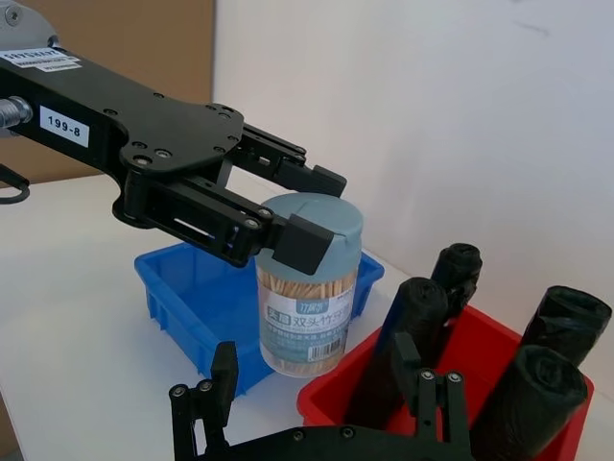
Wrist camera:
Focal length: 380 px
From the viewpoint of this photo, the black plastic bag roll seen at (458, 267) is 34 cm away.
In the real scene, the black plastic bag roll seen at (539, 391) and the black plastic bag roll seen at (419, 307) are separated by 8 cm, point to point.
